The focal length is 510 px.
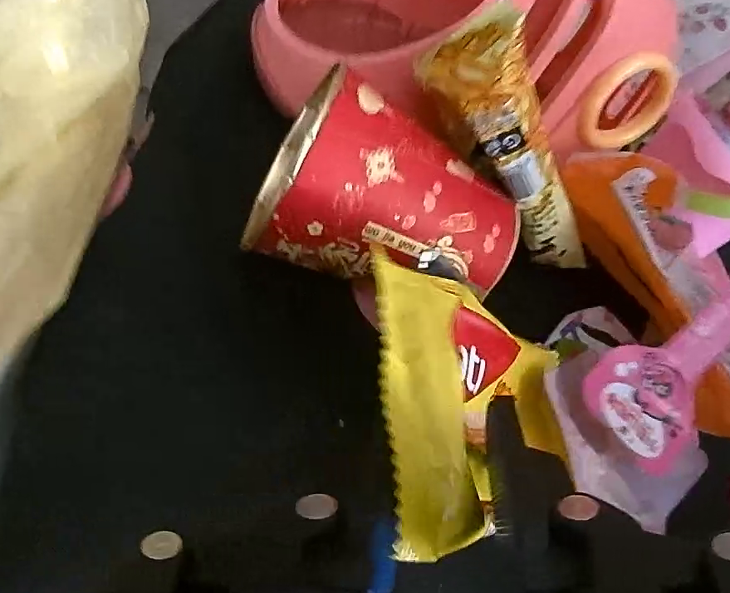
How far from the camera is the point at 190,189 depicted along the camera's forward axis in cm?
18.8

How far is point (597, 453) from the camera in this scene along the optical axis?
156 mm

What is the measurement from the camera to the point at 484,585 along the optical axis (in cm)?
14.6

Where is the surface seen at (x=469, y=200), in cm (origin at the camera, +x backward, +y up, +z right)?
(-16.6, 3.2, 3.5)

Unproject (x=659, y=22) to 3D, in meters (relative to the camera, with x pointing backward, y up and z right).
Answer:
(-0.180, 0.126, 0.130)

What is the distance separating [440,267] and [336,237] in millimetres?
36

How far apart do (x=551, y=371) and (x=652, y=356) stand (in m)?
0.04

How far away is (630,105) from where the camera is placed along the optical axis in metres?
0.21

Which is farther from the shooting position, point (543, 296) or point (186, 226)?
point (543, 296)

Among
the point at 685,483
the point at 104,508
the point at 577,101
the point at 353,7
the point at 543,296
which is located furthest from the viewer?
the point at 353,7

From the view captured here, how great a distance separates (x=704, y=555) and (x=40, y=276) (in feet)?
0.55

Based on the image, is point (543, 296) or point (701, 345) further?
point (543, 296)

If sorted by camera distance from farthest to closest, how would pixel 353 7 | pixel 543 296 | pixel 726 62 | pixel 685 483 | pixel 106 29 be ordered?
pixel 726 62, pixel 353 7, pixel 543 296, pixel 685 483, pixel 106 29

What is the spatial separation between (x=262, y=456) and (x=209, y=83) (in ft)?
0.56

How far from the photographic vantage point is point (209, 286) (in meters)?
0.17

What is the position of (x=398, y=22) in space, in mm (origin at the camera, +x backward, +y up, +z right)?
(-299, 178, 17)

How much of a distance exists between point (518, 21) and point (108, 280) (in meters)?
0.15

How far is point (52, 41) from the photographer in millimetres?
129

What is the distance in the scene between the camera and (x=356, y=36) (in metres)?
0.28

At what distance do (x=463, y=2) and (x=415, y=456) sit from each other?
0.30 m

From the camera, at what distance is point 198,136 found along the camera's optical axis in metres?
0.20

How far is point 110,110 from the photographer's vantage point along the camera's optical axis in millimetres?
154

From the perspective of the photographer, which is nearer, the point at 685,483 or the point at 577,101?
the point at 685,483
